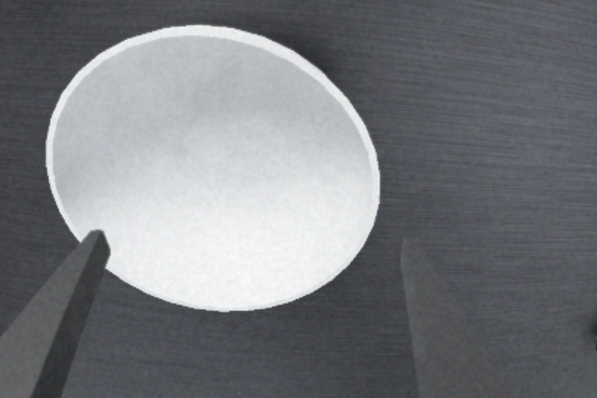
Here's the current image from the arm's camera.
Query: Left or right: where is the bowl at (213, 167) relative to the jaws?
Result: left
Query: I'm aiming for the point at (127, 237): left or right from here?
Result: left
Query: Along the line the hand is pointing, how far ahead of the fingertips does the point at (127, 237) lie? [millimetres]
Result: 85 millimetres
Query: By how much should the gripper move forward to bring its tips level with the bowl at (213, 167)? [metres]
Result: 0.117 metres
